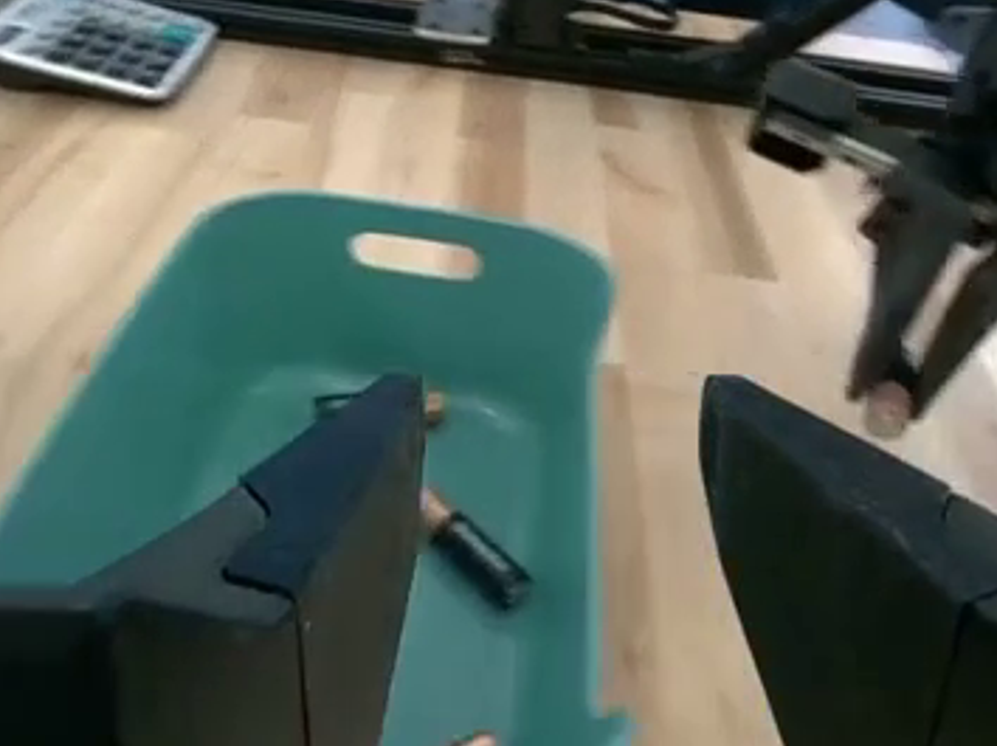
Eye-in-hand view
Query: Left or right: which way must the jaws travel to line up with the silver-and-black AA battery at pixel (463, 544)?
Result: left
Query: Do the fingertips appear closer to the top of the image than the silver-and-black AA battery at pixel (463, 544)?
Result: yes
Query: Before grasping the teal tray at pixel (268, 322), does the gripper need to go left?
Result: yes
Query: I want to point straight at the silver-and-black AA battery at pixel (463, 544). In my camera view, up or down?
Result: down
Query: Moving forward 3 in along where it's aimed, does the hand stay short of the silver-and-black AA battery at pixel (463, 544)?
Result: yes
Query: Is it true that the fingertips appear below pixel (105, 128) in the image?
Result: yes
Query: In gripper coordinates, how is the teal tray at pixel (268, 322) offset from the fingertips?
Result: left 3.6 in, then down 3.3 in, then forward 8.5 in
